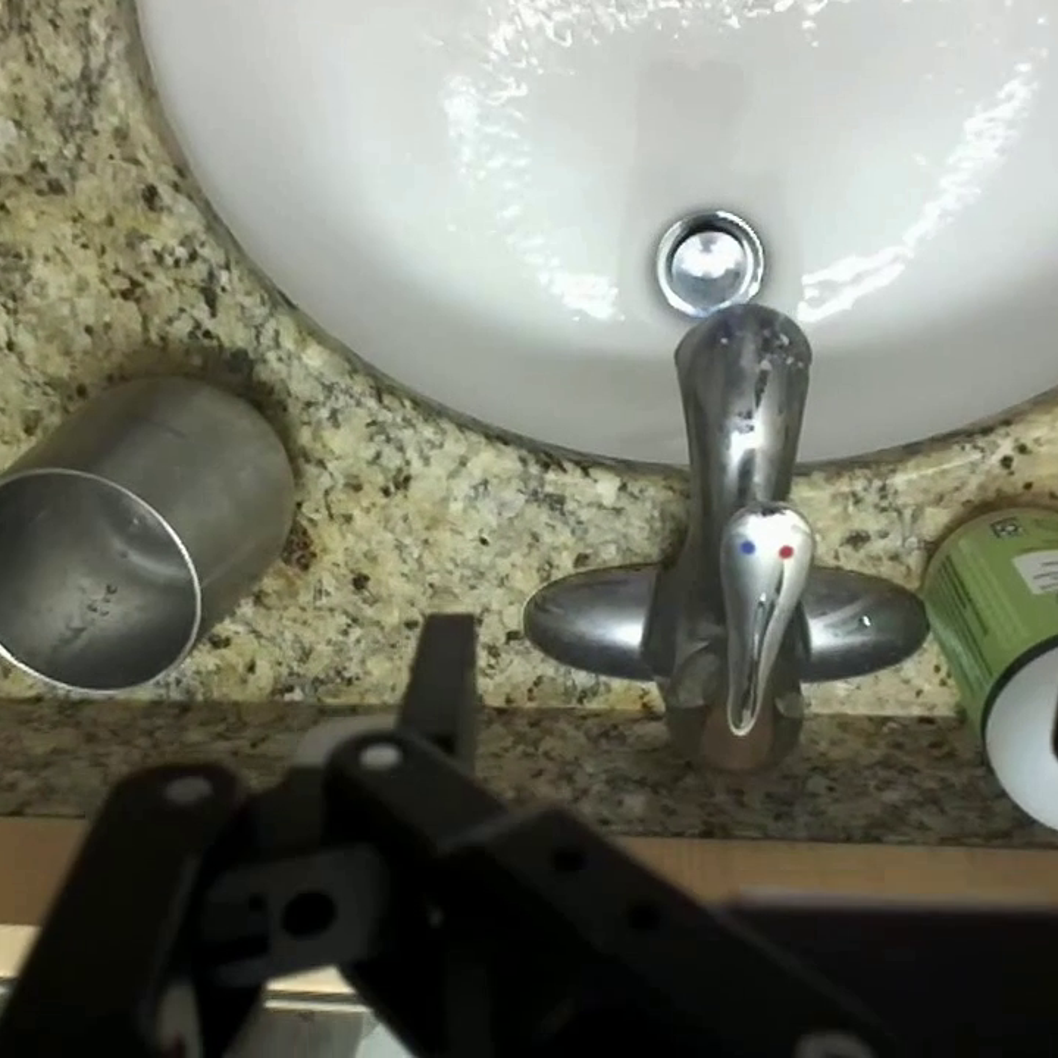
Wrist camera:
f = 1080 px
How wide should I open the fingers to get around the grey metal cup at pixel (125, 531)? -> Close to 3.0 in.
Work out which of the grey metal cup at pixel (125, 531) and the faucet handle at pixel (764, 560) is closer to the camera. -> That's the faucet handle.
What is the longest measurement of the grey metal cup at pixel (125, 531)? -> I'd guess 4.6 in.
